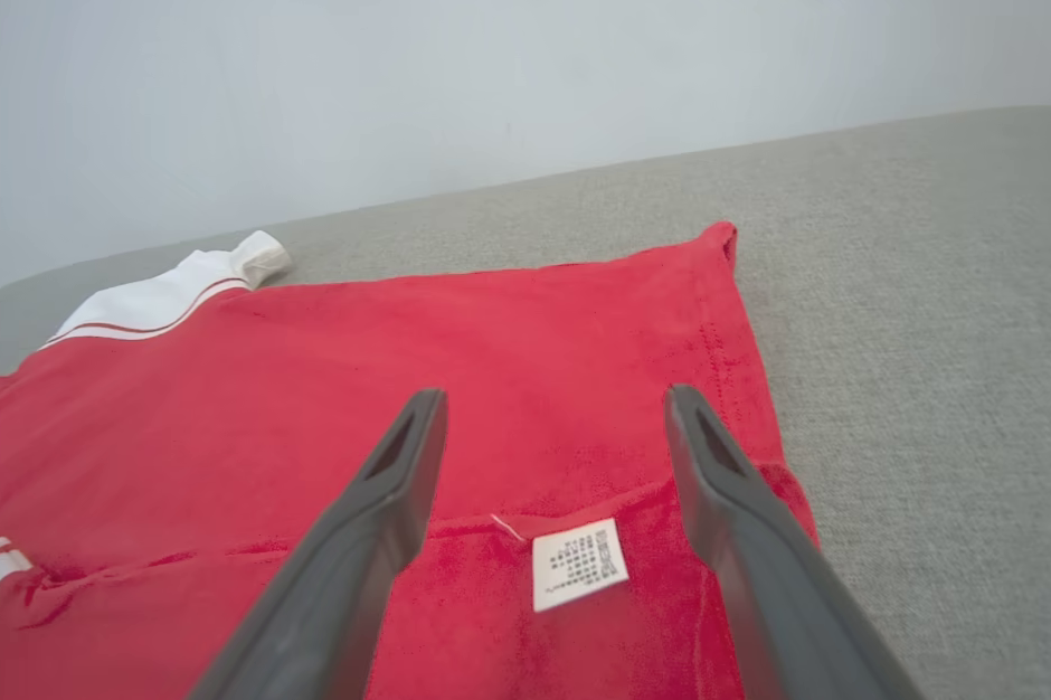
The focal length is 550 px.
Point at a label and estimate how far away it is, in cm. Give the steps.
Location: (580, 563)
Edge pixels: (533, 576), (621, 553)
Size in pixels = sqrt((621 - 533)**2 + (576 - 553)**2) = 91 px
Physical size ~ 2.9 cm
Depth = focal length * physical size / size in pixels = 550 * 2.9 / 91 = 17.5 cm
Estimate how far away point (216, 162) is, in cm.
62.3
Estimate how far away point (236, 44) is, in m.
0.539
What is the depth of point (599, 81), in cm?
53.8
